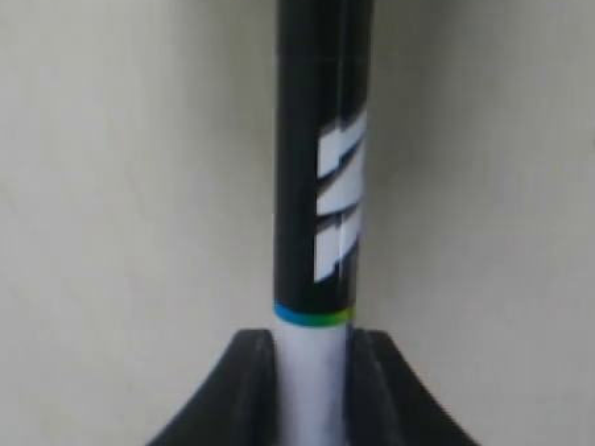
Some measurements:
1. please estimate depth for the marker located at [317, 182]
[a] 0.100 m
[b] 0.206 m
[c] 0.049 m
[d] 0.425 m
a
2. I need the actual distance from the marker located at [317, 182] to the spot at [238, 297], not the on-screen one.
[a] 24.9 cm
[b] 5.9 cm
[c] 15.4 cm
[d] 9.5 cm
b
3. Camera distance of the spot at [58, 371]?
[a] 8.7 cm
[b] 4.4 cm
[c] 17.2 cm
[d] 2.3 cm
c
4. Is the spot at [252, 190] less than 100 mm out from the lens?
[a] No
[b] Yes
a
